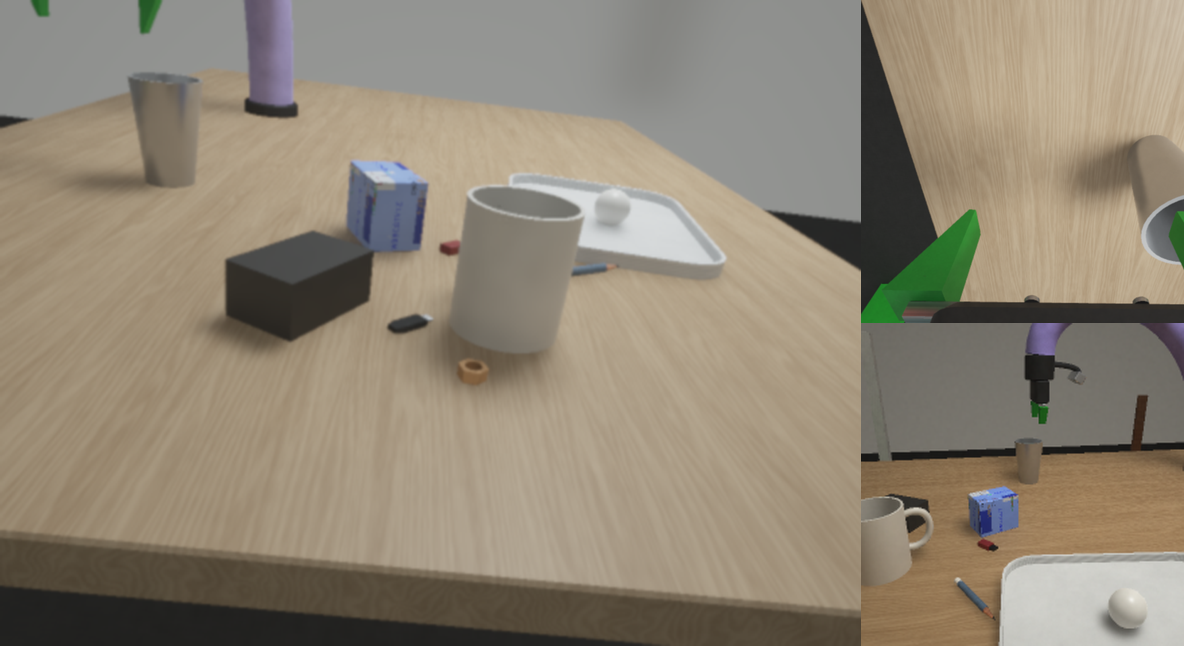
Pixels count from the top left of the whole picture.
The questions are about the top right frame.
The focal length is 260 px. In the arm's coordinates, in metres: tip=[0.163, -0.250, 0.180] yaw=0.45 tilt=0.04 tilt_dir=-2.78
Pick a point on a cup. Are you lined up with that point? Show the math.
Cup: at (1174, 182)
Where the gripper would land: (1071, 118)
Offset right in the image ≈ 0.069 m
Offset up in the image ≈ -0.010 m
Image right, in the arm's axes = (cos(yaw), sin(yaw)) = (cos(0.45), sin(0.45)) = (0.900, 0.435)
Image up, in the arm's axes = (-sin(yaw), cos(yaw)) = (-0.435, 0.900)
Move = offset right · image right + offset up · image up = 0.069 · (0.900, 0.435) + (-0.010) · (-0.435, 0.900) = (0.066, 0.021) m
Goal = tip + move = (0.163, -0.250) + (0.066, 0.021) = (0.229, -0.229) m
Distance to move = √(0.066² + 0.021²) = 0.069 m
Lined up (within 0.02 m)? 0.069 ≥ 0.02, so no
